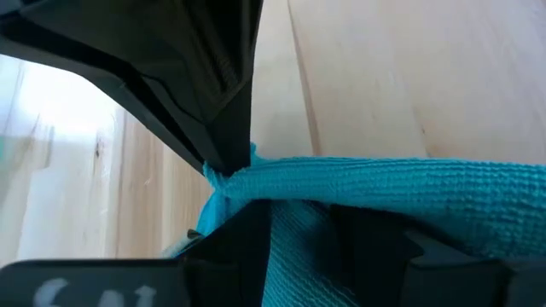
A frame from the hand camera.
The arm brings its fingertips to the teal towel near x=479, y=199 by translating the gripper 4.9 cm right, 1.7 cm up and 2.7 cm back.
